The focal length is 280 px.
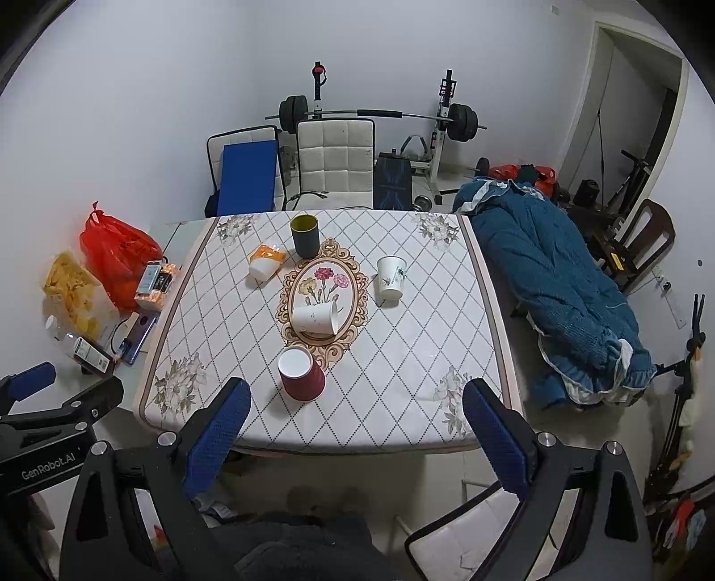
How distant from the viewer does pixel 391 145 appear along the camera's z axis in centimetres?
224.1

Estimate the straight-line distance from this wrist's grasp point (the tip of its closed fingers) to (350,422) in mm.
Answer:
421

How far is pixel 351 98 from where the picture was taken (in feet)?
6.002

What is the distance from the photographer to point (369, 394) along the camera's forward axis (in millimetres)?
537

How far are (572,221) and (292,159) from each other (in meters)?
2.354

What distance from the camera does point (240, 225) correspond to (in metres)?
0.840

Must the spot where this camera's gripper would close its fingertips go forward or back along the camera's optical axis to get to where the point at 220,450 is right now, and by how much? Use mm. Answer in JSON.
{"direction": "back", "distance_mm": 42}

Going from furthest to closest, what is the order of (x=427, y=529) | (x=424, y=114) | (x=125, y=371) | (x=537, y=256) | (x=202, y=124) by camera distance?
(x=424, y=114) > (x=537, y=256) > (x=202, y=124) > (x=427, y=529) > (x=125, y=371)

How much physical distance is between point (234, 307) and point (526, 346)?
1.535 meters

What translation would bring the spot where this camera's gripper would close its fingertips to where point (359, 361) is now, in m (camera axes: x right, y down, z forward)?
(0.010, 0.087, 0.450)

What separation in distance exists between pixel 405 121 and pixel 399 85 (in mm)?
366

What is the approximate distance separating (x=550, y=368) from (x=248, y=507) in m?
1.525

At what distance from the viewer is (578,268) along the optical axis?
1.197 meters

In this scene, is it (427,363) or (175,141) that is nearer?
(427,363)

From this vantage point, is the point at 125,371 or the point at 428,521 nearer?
the point at 125,371

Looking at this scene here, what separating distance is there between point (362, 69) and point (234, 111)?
1.067 metres

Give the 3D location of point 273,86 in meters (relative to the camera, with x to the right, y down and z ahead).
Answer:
(-0.670, -1.776, 1.675)

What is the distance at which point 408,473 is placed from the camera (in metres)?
1.038

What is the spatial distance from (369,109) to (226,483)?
2.562m

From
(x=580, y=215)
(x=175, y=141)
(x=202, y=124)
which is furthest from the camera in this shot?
(x=580, y=215)

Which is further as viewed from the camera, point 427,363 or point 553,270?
point 553,270

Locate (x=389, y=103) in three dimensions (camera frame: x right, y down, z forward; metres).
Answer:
(0.287, -1.681, 1.867)

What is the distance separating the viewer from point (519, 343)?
1.412 m

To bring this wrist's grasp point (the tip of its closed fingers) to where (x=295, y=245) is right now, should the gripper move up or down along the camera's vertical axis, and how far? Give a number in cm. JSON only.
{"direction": "up", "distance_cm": 19.2}

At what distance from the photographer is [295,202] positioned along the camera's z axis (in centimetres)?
142.6

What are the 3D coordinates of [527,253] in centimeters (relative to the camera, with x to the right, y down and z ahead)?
(94.7, -27.3, 128.9)

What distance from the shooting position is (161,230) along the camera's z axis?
2.804 feet
